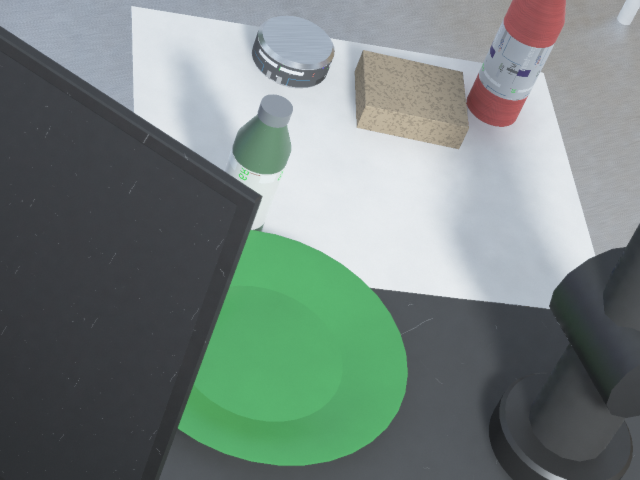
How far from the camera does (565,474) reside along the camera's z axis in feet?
4.576

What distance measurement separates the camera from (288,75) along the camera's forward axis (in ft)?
5.523

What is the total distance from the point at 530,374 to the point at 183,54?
1.683 ft

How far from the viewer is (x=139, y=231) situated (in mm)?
904

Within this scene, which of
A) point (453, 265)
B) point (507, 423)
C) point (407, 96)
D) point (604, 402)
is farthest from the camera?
point (407, 96)

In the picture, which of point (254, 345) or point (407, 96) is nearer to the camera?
point (254, 345)

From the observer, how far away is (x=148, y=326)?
0.945m

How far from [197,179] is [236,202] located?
2.5cm

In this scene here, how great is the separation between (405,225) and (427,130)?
134 mm

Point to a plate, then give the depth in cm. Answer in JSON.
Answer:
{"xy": [296, 360], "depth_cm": 143.7}

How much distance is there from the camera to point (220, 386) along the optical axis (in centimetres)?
139.3

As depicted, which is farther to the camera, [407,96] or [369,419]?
[407,96]

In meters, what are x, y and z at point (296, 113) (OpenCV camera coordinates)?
(-0.025, -0.132, 1.675)

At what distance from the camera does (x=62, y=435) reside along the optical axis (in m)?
1.050

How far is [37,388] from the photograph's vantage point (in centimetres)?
103.6

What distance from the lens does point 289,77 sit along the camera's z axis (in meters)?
1.685

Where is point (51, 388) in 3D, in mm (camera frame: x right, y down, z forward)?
(-172, 95, 1028)

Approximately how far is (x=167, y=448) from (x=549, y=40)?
0.822 meters

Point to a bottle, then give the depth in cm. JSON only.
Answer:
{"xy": [263, 152], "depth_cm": 144.7}
